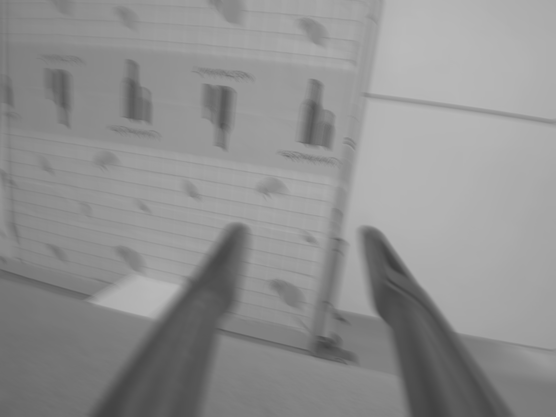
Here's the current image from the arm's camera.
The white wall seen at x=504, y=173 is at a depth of 0.891 meters.
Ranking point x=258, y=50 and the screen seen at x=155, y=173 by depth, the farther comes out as the screen seen at x=155, y=173.
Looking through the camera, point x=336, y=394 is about 0.398 meters away.
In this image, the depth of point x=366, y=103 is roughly 0.948 meters.
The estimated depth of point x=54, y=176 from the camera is 1.083 meters.
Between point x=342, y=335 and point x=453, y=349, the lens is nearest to point x=453, y=349.
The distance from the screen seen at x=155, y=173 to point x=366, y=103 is 0.747 meters.
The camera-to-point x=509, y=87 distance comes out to 0.848 meters.
